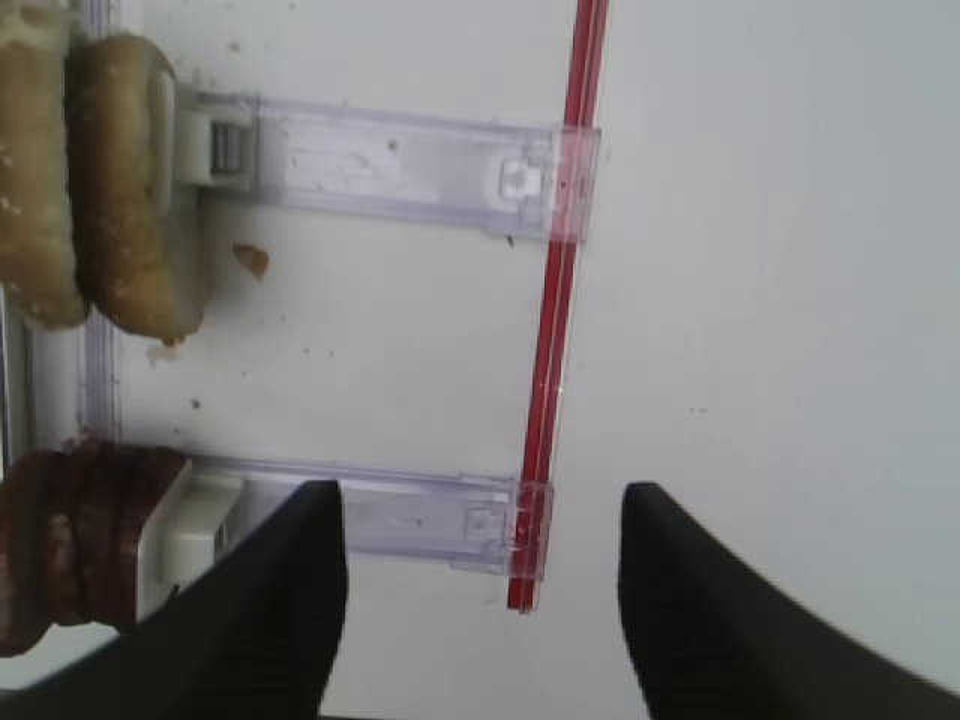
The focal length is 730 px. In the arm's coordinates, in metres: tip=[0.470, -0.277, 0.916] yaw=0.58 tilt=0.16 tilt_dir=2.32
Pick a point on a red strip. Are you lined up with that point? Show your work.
Red strip: at (555, 315)
Going straight down, the gripper lands at: (491, 334)
Error right in the image ≈ 0.024 m
Error up in the image ≈ 0.007 m
Image right, in the arm's axes = (cos(yaw), sin(yaw)) = (cos(0.58), sin(0.58)) = (0.836, 0.548)
Image up, in the arm's axes = (-sin(yaw), cos(yaw)) = (-0.548, 0.836)
Move = error right × image right + error up × image up = 0.024 × (0.836, 0.548) + 0.007 × (-0.548, 0.836) = (0.016, 0.019) m
Goal = tip + move = (0.470, -0.277) + (0.016, 0.019) = (0.486, -0.258) m
Distance to move = √(0.016² + 0.019²) = 0.025 m
Lined up (within 0.02 m)? 0.025 ≥ 0.02, so no
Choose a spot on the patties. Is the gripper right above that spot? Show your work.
Patties: at (68, 542)
Going straight down, the gripper lands at: (491, 334)
Error right in the image ≈ -0.126 m
Error up in the image ≈ -0.052 m
Image right, in the arm's axes = (cos(yaw), sin(yaw)) = (cos(0.58), sin(0.58)) = (0.836, 0.548)
Image up, in the arm's axes = (-sin(yaw), cos(yaw)) = (-0.548, 0.836)
Move = error right × image right + error up × image up = -0.126 × (0.836, 0.548) + (-0.052) × (-0.548, 0.836) = (-0.077, -0.113) m
Goal = tip + move = (0.470, -0.277) + (-0.077, -0.113) = (0.393, -0.390) m
Distance to move = √((-0.077)² + (-0.113)²) = 0.137 m
Lined up (within 0.02 m)? 0.137 ≥ 0.02, so no
